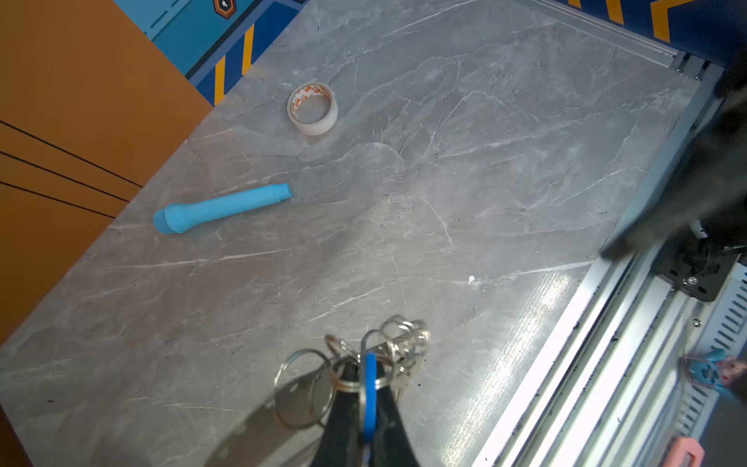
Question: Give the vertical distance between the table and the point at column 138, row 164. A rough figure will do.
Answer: Around 0.03m

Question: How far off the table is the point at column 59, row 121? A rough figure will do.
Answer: Around 0.15m

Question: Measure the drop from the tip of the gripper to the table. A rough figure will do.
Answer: Around 0.31m

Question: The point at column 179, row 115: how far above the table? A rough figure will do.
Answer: Around 0.04m

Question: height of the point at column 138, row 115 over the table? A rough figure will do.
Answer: Around 0.09m

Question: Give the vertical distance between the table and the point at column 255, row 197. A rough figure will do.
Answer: Around 0.03m

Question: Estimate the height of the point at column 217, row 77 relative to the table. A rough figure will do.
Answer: Around 0.03m

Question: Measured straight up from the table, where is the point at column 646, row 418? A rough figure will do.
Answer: Around 0.00m

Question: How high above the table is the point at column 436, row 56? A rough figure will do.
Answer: Around 0.00m

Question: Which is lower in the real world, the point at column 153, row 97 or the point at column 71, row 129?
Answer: The point at column 153, row 97

